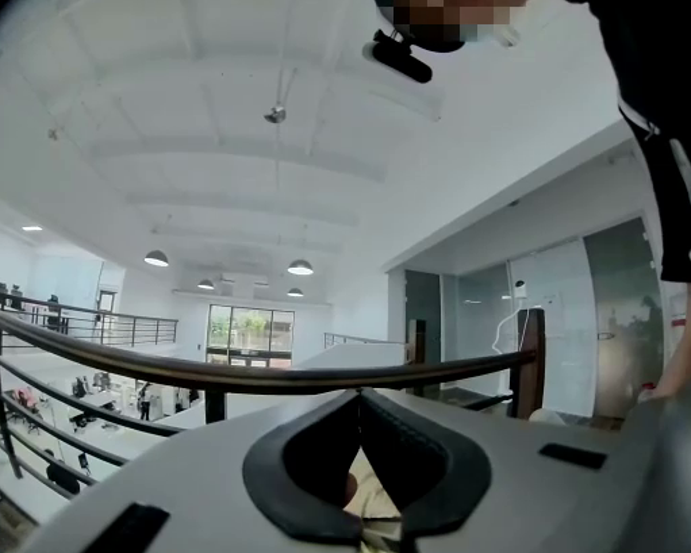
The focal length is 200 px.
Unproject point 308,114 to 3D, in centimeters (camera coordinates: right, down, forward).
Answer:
(-47.5, -202.8, 220.0)

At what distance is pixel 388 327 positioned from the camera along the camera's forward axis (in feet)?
10.72

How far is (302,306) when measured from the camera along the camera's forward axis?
6.72 metres

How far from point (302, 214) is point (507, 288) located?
13.431ft

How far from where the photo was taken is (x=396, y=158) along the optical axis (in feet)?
9.22

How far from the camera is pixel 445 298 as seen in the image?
12.407ft

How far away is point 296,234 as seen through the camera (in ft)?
16.72

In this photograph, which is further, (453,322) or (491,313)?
(453,322)

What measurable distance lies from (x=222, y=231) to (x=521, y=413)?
6109 mm

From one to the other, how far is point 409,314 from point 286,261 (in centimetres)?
423.0

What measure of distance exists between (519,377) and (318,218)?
411.0 cm

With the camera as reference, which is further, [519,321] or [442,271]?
[442,271]

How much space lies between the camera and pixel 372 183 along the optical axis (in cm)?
337.1

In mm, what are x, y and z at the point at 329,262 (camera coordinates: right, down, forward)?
(-510, -429, 6387)

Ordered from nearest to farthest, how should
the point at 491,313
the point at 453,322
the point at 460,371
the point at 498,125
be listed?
the point at 460,371 → the point at 498,125 → the point at 491,313 → the point at 453,322

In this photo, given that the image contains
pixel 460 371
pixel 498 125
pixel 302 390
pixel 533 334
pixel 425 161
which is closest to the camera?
pixel 302 390

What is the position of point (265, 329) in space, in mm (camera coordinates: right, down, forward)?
(-2680, 1728, 6466)

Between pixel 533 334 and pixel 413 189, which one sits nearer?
pixel 533 334

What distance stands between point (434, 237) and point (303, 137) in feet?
7.35

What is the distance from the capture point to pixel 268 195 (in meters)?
3.78

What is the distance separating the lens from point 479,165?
139.5cm

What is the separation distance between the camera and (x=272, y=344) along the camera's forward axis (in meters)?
6.42

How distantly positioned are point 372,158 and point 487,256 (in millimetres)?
2536
